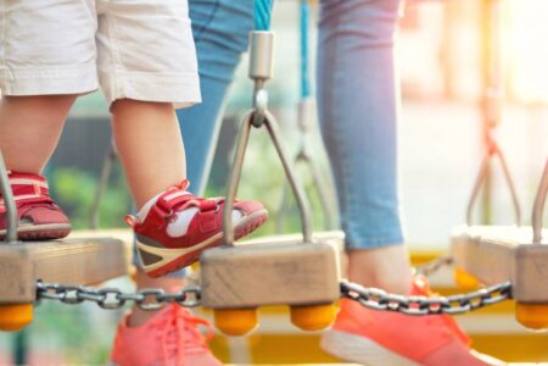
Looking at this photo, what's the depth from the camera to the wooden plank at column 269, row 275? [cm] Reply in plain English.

The wooden plank at column 269, row 275 lies at roughly 173.7 cm from the camera.

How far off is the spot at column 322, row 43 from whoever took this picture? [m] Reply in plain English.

The estimated depth of the spot at column 322, row 43 from the camera is 2.418 m.

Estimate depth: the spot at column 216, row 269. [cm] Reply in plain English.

Measured from the camera, the spot at column 216, row 269 is 173.4 cm away.

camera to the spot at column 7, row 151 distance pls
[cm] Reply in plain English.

The spot at column 7, row 151 has a depth from the camera of 196.7 cm.

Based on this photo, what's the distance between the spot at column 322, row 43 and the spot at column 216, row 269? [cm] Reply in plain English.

The segment joining the spot at column 322, row 43 and the spot at column 216, row 269 has a length of 75.6 cm.

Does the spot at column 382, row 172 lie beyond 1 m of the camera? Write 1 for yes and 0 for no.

1

